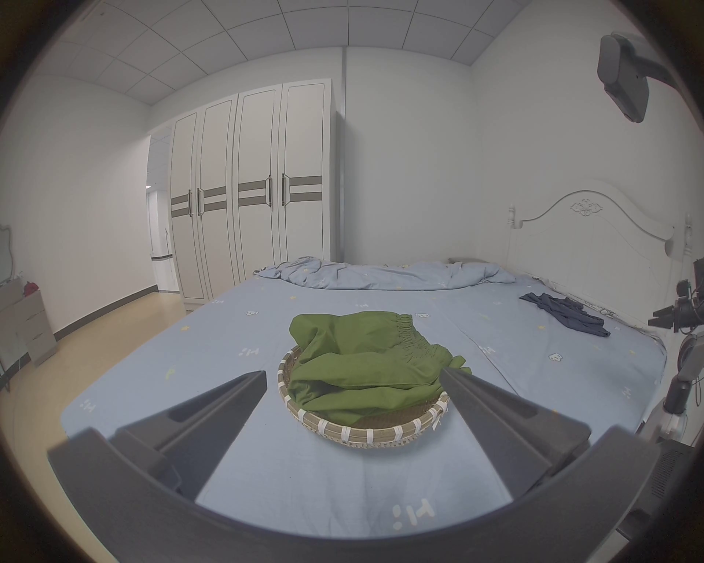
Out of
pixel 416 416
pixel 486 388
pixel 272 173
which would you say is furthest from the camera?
pixel 272 173

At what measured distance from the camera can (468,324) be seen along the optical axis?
56.2cm

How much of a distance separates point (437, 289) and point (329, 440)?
0.851m

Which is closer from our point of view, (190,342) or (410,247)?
(190,342)

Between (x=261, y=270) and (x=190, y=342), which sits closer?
(x=190, y=342)

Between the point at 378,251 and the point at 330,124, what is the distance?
123.3cm

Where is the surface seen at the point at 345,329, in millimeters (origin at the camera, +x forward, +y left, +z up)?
(385, 14, -98)

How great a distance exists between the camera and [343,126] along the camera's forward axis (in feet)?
5.104

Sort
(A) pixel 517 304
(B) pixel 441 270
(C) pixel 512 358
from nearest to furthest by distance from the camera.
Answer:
(C) pixel 512 358 < (A) pixel 517 304 < (B) pixel 441 270

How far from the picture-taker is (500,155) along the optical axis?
129.3 centimetres

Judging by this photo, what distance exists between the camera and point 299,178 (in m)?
1.255

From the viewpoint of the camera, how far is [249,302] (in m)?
0.731

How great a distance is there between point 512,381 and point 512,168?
1830 mm

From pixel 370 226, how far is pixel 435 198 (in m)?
0.739

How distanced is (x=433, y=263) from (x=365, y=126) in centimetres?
152.4

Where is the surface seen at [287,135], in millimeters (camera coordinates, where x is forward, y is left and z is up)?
(1150, 479, 1092)

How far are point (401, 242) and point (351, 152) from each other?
1.043m

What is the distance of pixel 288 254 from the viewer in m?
1.425

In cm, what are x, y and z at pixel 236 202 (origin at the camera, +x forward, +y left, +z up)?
(129.6, 92.0, 62.7)

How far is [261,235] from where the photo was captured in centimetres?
138.1

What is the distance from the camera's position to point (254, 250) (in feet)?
4.639

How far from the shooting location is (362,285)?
0.907m
